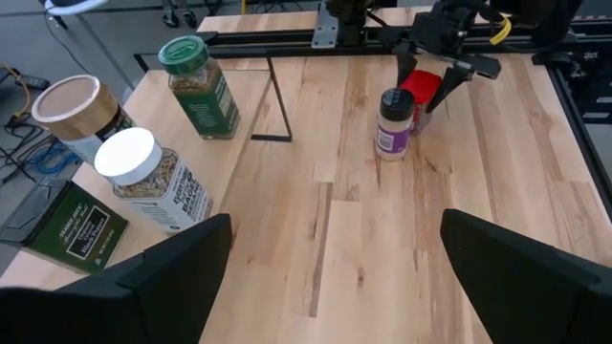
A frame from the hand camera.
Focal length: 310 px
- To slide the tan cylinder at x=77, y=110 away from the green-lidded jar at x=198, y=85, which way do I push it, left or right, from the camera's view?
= left
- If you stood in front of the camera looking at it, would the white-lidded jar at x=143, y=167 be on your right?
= yes
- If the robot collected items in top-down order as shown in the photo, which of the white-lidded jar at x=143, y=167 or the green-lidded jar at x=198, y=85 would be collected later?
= the white-lidded jar
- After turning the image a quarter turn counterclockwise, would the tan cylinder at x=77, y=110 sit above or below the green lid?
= below
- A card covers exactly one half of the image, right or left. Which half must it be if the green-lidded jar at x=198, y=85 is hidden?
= left
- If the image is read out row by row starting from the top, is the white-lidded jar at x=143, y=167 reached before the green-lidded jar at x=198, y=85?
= no
